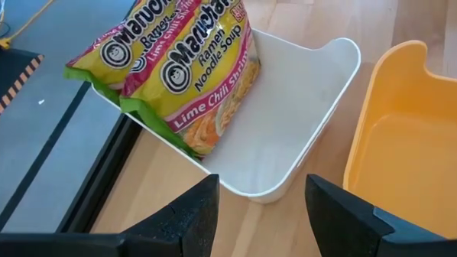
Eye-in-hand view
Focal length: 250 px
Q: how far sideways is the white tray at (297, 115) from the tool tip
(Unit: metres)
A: right: 0.048
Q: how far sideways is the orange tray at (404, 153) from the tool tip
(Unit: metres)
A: right: 0.132
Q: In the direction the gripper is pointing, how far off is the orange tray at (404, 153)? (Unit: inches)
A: 3.8
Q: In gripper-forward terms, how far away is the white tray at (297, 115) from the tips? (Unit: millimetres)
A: 143
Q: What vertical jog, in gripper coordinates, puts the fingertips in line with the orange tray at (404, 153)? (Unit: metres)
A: down: 0.027
